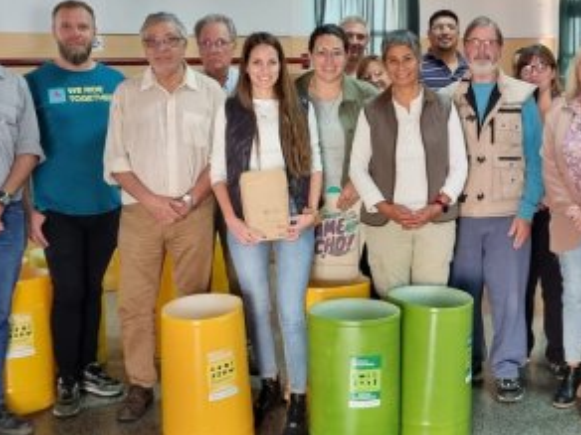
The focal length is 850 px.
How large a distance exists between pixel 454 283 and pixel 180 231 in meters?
1.13

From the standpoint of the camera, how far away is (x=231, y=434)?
3.06m

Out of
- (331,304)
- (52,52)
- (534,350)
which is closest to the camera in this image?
(331,304)

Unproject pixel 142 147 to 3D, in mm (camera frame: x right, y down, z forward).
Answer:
(-559, -267, 3303)

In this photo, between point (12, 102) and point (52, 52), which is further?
point (52, 52)

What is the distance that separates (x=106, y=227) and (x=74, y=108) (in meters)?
0.50

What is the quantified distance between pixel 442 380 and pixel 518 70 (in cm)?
160

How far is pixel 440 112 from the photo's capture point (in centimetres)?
320

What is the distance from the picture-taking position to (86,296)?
3.64m

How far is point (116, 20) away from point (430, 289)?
144 inches

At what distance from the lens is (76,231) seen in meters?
3.53

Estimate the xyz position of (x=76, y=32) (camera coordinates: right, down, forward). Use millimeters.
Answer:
(-837, -730, 3418)

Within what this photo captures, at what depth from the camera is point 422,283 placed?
11.0 feet

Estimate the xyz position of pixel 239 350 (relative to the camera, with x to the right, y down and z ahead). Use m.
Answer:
(-0.17, 0.47, 3.07)

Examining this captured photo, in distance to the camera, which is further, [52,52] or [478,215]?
[52,52]

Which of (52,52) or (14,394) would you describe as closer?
(14,394)

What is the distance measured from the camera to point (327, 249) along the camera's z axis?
3376 millimetres

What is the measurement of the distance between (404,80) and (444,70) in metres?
0.95

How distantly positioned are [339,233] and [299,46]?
365 cm

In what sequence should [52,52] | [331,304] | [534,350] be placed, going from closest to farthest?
1. [331,304]
2. [534,350]
3. [52,52]

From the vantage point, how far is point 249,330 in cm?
338

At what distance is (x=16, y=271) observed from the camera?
3311 millimetres

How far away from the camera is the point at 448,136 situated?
321 centimetres
